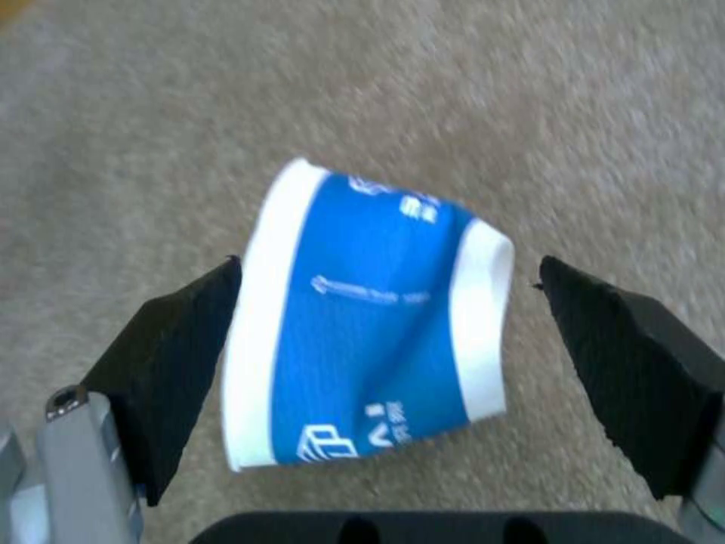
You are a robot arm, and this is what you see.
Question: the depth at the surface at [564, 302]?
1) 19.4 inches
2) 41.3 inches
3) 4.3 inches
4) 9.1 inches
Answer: 3)

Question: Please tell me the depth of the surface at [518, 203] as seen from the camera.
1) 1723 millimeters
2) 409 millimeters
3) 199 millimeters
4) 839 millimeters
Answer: 3)

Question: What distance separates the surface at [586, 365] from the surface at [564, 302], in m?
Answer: 0.016 meters

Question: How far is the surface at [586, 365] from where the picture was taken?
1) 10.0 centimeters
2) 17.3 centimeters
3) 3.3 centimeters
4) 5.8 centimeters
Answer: 1)

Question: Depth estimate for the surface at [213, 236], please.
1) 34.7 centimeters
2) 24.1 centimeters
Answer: 2)

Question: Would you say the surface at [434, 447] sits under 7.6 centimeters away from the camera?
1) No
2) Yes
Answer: 1)

